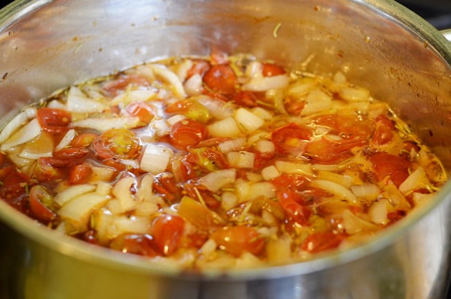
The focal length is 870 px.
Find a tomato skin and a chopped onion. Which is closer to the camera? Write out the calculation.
Tomato skin: pixel (239, 240), depth ≈ 38.5 cm
Chopped onion: pixel (107, 123), depth ≈ 46.2 cm
Depths: 38.5 < 46.2
Answer: tomato skin
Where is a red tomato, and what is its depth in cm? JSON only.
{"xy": [332, 150], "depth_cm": 45.0}
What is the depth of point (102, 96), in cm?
48.7
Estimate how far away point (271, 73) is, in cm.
50.6
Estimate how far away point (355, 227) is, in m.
0.398
